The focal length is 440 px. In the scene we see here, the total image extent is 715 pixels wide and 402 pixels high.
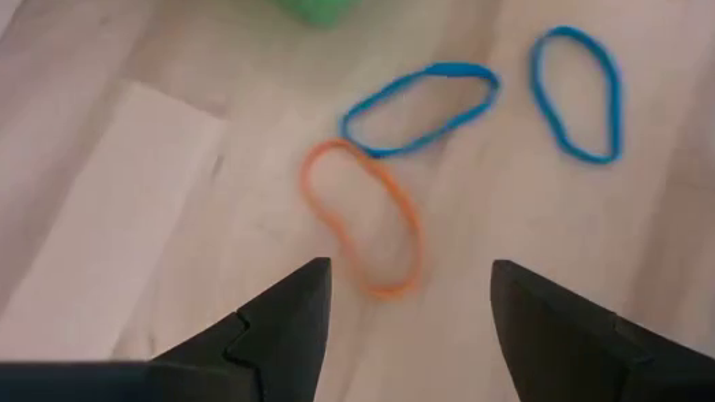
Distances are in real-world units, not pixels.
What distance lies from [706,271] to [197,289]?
0.242 meters

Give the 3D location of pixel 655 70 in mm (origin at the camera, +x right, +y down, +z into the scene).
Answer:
(154, -67, 219)

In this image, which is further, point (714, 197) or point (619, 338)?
point (714, 197)

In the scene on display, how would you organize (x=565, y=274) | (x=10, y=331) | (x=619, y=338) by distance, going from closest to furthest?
(x=619, y=338) < (x=10, y=331) < (x=565, y=274)

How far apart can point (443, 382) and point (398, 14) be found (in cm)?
16.7

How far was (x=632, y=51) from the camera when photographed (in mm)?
219

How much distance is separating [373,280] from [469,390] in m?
0.065

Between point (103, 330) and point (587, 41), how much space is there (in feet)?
0.829

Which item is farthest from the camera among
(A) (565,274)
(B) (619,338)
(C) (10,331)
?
(A) (565,274)

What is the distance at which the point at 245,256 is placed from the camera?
186 mm

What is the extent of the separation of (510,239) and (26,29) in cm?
22.3

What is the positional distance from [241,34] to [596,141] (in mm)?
174

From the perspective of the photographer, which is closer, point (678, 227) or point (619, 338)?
point (619, 338)

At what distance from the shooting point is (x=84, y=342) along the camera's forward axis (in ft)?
0.575

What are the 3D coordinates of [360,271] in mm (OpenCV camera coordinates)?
(1, 30, 191)

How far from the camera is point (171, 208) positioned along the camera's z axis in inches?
7.24

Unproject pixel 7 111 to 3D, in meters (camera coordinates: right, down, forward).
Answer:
(-0.138, -0.035, 0.180)

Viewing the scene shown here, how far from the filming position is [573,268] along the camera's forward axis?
0.204m

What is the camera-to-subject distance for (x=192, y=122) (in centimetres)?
18.8

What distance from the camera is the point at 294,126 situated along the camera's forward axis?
0.193m

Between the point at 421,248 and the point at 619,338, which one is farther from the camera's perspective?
the point at 421,248

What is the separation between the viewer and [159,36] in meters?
0.190

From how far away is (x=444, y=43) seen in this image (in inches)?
8.09
